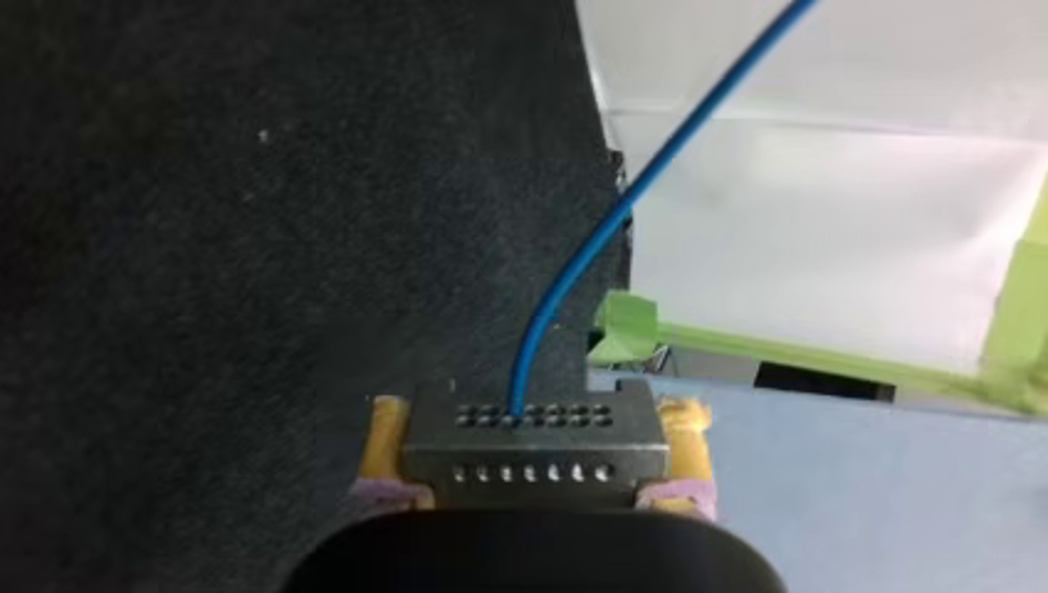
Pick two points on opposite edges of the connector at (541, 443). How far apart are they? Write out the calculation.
Physical span ~ 3.9 cm
Edge pixels: (404, 441), (666, 445)
Span in the image = sqrt((666 - 404)**2 + (445 - 441)**2) = 262 px
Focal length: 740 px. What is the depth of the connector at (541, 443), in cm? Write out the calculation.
Depth = focal length * physical span / span in the image = 740 * 3.9 / 262 = 11.0 cm
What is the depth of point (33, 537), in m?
0.306
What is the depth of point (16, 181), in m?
0.291
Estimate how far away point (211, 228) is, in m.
0.341
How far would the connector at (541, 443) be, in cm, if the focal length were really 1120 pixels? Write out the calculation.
Depth = focal length * physical span / span in the image = 1120 * 3.9 / 262 = 16.7 cm
